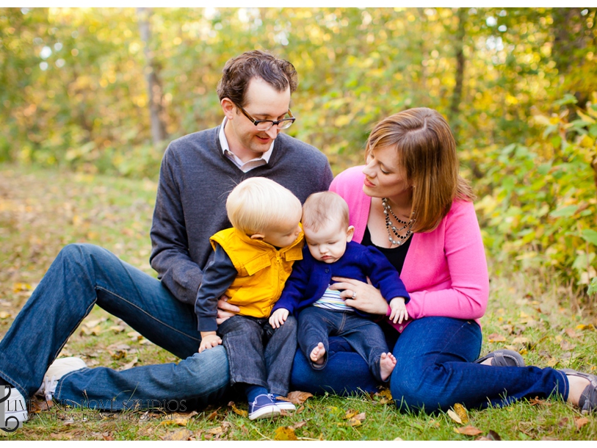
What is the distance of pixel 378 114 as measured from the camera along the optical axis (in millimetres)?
6407

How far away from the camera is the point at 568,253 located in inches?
163

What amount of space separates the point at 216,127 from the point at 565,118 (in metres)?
2.95

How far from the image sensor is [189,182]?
2.80m

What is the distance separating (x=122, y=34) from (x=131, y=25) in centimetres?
36

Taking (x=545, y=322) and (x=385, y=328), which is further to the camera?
(x=545, y=322)

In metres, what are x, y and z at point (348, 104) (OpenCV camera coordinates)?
(0.68, -1.63, 7.33)

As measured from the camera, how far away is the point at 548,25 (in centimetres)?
539

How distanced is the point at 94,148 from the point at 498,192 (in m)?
11.9

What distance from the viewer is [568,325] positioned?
11.3 feet

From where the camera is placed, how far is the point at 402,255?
8.92ft

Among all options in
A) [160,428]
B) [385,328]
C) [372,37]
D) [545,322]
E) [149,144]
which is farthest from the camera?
[149,144]

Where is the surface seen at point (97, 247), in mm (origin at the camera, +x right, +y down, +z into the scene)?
(-971, 112, 2568)

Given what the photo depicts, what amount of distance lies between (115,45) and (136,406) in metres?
13.0

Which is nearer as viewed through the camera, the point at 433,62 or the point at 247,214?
the point at 247,214

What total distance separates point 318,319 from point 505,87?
4.74 m

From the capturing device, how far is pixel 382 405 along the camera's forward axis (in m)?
2.49

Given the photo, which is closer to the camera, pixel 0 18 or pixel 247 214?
pixel 247 214

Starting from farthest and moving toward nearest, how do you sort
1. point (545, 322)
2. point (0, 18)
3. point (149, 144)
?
point (149, 144) > point (0, 18) > point (545, 322)

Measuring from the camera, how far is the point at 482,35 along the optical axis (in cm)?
621

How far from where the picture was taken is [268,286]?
8.54 ft

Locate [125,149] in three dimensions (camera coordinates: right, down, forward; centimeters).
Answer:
(-457, -197, 1409)

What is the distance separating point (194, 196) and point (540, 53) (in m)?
4.42
